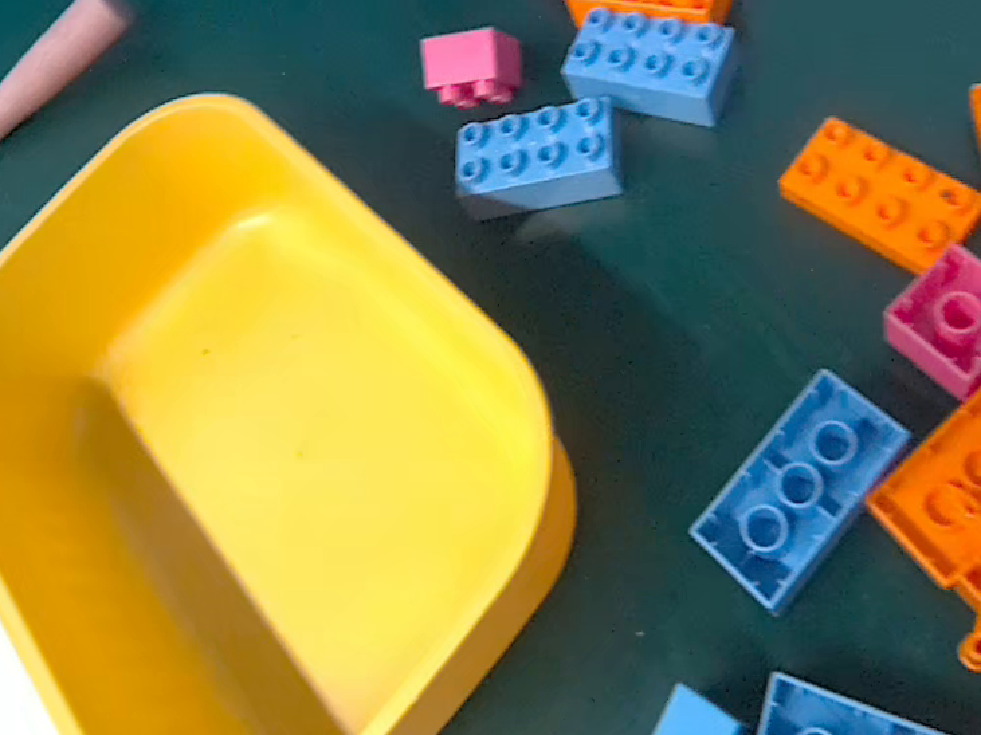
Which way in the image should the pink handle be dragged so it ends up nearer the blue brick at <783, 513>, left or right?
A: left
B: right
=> B
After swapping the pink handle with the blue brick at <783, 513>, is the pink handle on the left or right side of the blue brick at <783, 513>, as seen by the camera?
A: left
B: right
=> B
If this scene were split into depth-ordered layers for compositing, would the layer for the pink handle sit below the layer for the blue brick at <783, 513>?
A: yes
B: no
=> A
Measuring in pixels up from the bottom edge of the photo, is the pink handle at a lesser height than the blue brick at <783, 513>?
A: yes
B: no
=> B
